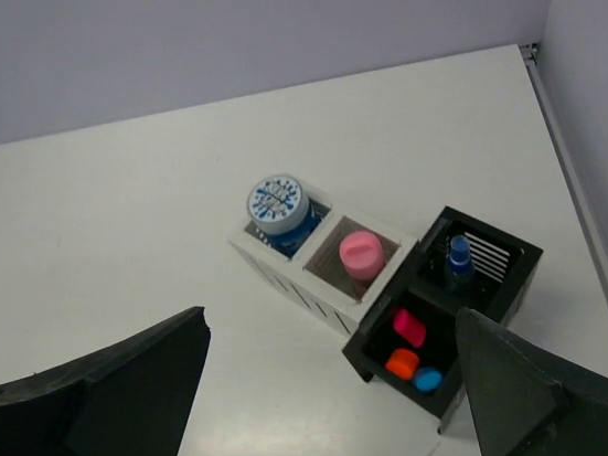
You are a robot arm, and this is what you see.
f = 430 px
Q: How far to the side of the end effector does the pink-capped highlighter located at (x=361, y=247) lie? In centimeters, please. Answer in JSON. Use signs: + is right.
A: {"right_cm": 1.8}
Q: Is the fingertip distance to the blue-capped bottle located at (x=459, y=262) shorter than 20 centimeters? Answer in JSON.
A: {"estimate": false}
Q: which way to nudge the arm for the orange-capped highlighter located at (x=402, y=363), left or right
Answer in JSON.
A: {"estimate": "right"}
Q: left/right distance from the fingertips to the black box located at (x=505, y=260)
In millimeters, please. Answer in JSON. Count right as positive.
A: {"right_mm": 167}
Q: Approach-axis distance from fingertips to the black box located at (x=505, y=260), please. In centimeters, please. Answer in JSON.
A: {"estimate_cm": 20.8}
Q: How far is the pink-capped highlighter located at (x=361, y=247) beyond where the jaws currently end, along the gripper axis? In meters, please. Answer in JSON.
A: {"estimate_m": 0.198}
